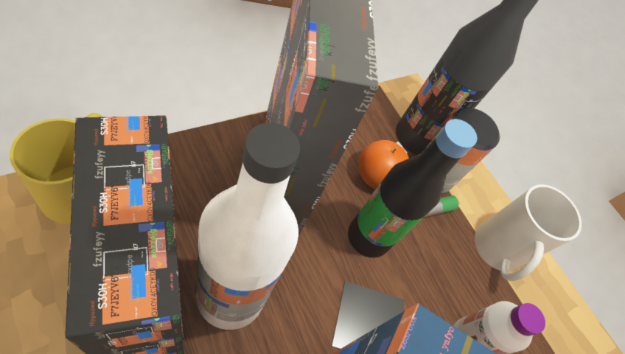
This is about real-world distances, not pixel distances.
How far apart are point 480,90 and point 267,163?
395mm

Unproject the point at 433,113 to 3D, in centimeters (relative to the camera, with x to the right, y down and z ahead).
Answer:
(16.3, -8.5, 58.5)

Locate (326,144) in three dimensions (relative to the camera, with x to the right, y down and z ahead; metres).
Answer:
(0.011, -0.027, 0.361)

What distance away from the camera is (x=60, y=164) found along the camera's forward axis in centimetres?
50.3

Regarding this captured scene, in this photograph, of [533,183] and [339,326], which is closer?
[339,326]

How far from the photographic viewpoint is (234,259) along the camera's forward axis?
0.997 ft

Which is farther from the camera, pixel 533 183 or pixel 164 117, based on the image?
pixel 533 183

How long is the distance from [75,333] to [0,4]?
1982mm

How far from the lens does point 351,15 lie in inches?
13.16

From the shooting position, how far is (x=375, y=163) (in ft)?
1.843

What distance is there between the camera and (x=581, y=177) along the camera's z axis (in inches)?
78.96

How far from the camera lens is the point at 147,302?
28.9 cm

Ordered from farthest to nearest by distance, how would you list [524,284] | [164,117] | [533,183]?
[533,183]
[524,284]
[164,117]

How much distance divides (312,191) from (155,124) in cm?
16.0

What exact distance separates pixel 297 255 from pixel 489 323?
226mm

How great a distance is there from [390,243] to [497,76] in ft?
0.776

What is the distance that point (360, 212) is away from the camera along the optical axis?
1.715 feet

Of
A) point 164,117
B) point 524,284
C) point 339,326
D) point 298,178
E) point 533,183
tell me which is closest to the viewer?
point 164,117

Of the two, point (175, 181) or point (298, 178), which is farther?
point (175, 181)

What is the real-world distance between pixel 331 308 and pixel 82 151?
1.038 ft

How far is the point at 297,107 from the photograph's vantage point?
0.322 meters

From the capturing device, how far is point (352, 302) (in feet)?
1.688

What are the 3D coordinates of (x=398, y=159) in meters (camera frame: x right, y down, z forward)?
(0.112, -0.023, 0.563)
